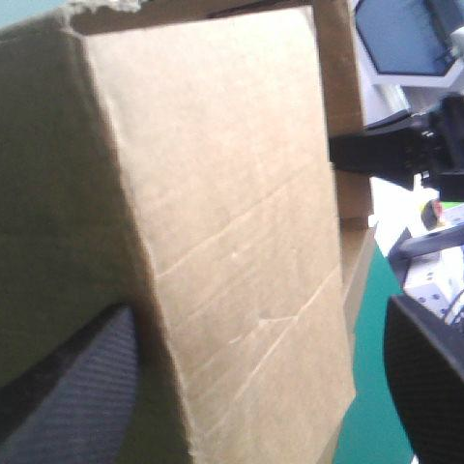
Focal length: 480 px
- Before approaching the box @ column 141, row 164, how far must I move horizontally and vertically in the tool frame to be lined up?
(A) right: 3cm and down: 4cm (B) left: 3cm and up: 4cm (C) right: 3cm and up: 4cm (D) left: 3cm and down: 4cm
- (B)
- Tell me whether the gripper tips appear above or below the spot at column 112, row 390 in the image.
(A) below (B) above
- (B)
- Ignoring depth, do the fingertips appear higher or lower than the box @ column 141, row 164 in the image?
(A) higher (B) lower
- (B)
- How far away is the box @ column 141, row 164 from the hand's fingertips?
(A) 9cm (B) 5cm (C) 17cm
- (B)
